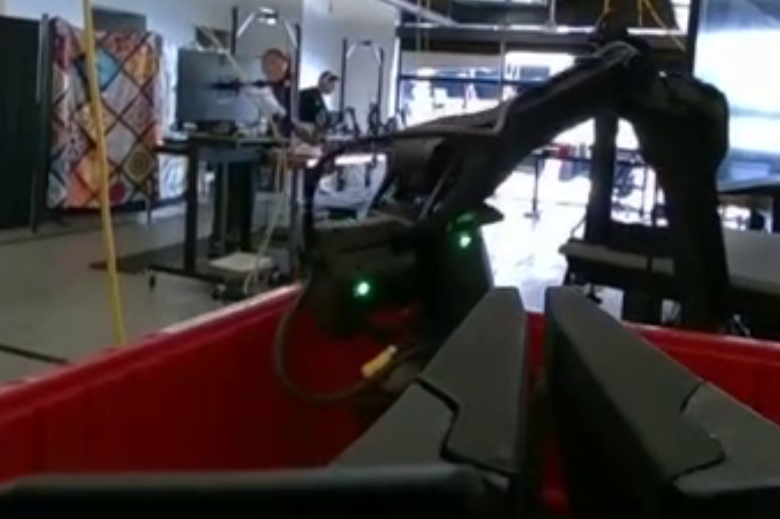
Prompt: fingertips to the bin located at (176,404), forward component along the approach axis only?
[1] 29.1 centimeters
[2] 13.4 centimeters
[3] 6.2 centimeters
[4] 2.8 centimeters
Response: [1] 29.1 centimeters

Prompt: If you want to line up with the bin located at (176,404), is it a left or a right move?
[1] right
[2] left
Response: [2] left

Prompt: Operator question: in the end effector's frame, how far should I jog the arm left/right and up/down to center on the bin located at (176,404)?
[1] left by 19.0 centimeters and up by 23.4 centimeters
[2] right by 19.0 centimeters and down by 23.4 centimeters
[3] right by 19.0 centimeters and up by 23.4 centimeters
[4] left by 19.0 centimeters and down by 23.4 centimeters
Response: [4] left by 19.0 centimeters and down by 23.4 centimeters

